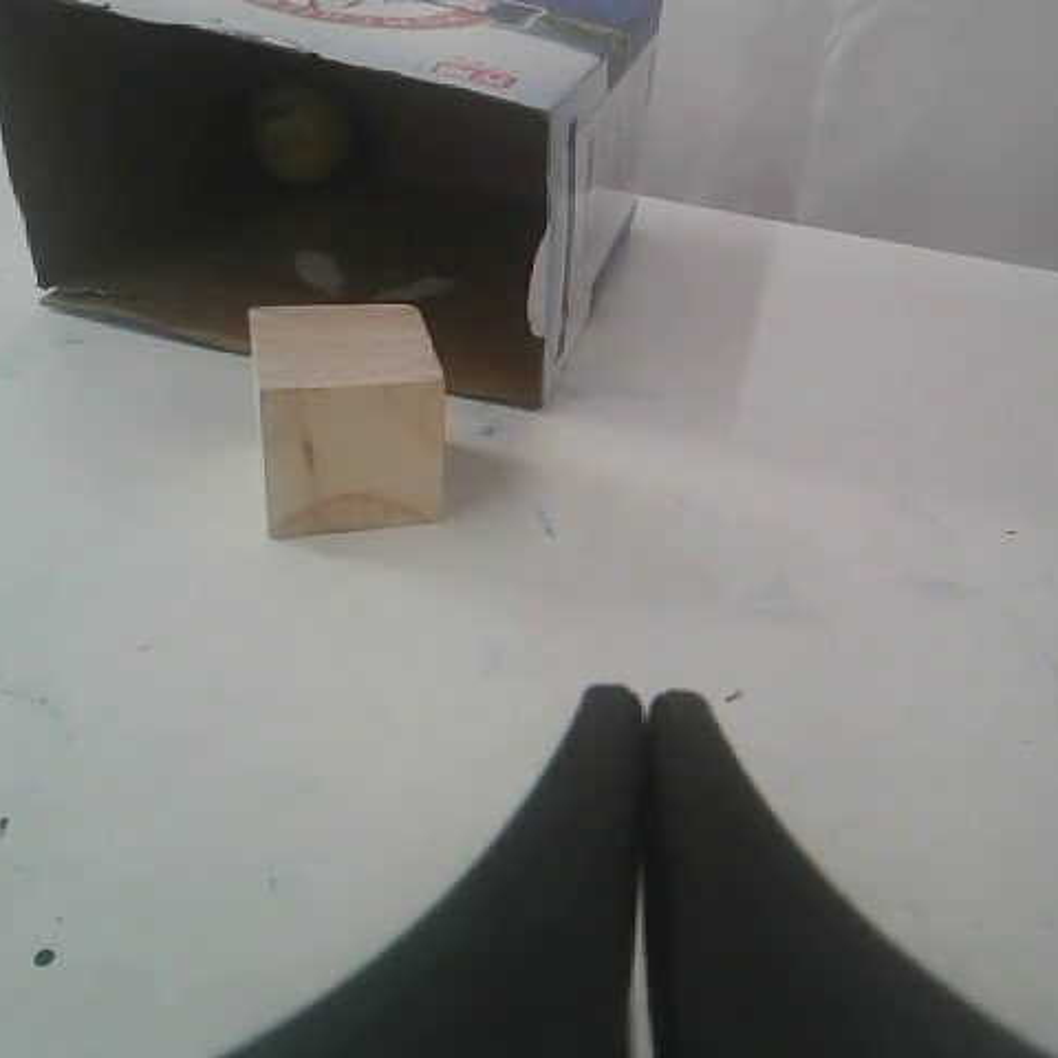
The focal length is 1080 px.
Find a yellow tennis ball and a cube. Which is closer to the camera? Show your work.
Yellow tennis ball: at (303, 131), depth ≈ 60.9 cm
Cube: at (351, 395), depth ≈ 36.1 cm
Depths: 36.1 < 60.9
Closer to the camera: cube
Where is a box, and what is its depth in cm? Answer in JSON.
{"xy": [474, 203], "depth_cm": 64.5}
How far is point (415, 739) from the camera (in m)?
0.319
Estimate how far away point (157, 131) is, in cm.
52.5
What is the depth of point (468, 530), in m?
0.402
